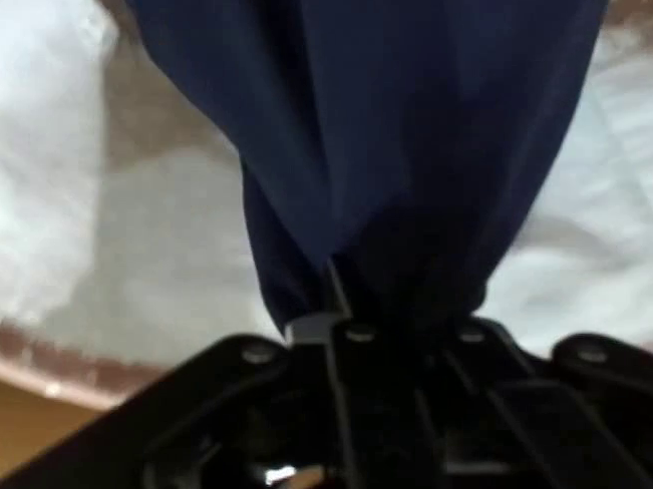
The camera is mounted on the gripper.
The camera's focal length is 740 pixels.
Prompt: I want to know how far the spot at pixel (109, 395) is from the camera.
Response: 25 cm

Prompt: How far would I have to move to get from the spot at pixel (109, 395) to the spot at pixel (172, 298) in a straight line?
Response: 5 cm

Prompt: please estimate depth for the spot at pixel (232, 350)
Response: 12 cm

